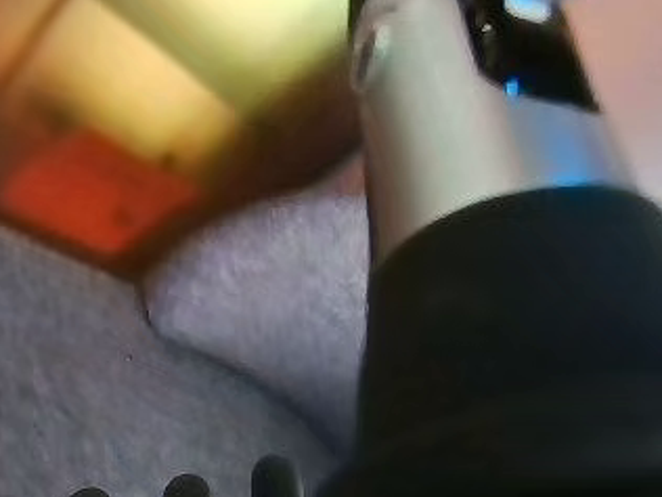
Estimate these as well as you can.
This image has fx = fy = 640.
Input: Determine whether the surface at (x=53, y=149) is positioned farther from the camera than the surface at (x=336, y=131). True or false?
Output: False
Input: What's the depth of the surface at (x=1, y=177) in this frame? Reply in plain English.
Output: The estimated depth of the surface at (x=1, y=177) from the camera is 98.4 centimetres.
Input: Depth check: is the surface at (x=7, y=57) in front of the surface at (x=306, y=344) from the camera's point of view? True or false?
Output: False
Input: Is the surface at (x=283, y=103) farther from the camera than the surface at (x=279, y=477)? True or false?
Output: True
